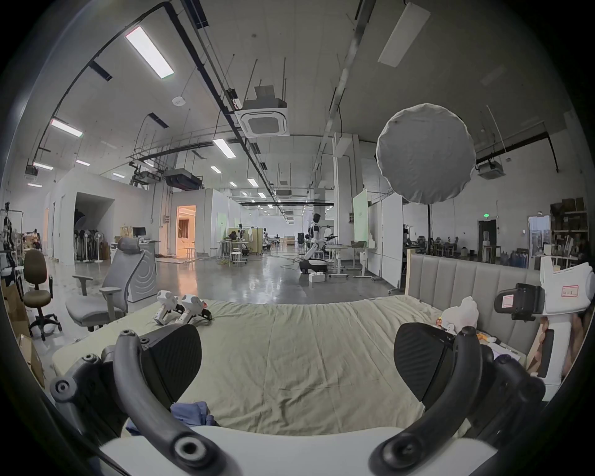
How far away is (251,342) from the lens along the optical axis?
2.301ft

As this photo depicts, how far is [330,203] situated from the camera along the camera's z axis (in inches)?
292.62

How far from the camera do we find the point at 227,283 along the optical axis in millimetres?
3432

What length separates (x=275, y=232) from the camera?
785.0 centimetres

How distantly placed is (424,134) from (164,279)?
4.866 m

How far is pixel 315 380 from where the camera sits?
0.473m

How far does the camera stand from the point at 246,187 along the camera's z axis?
8.011 m

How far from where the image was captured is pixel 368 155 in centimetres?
661.0

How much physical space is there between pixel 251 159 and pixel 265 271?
3.760 metres

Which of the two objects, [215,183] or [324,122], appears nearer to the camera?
[324,122]

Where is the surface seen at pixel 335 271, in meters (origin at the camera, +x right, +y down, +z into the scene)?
(0.974, 0.873, 4.439)

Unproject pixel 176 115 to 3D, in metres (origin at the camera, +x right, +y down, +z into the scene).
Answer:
(-4.203, -4.259, 4.129)

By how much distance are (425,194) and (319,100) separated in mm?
4967

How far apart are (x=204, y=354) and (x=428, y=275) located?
1397 mm

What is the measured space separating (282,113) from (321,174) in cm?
489.3

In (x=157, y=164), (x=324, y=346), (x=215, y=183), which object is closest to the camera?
(x=324, y=346)

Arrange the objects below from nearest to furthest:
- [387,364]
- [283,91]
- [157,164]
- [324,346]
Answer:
[387,364] → [324,346] → [283,91] → [157,164]

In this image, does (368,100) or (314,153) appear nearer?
(368,100)

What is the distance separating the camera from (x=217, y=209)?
690.3cm

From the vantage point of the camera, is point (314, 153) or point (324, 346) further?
point (314, 153)

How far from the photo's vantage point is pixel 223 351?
60.4cm

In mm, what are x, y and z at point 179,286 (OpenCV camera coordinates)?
(-2363, 954, 2904)

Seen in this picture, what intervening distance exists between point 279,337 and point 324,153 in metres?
7.395
